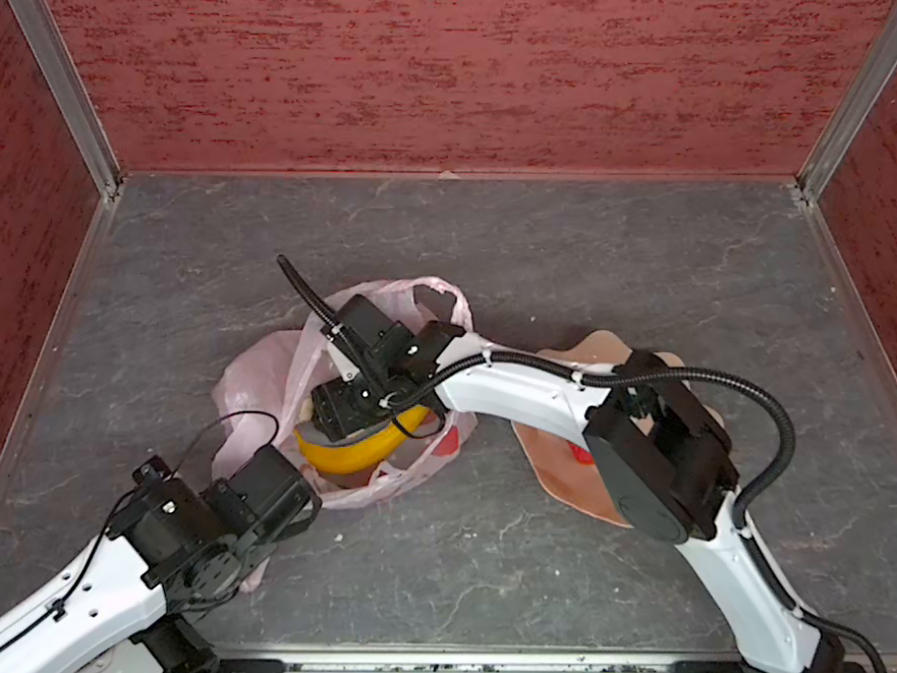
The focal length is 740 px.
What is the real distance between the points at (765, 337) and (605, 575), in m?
0.424
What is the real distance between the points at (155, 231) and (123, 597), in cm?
75.2
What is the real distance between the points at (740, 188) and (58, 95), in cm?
109.3
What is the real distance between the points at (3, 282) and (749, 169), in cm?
116.9
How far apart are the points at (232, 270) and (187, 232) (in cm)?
11.5
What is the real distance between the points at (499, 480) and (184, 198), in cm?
68.5
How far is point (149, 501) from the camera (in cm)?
55.4
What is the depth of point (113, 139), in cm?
122.1
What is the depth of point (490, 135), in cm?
120.1
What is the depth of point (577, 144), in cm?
121.1
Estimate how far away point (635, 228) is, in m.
1.183
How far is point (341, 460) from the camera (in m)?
0.903
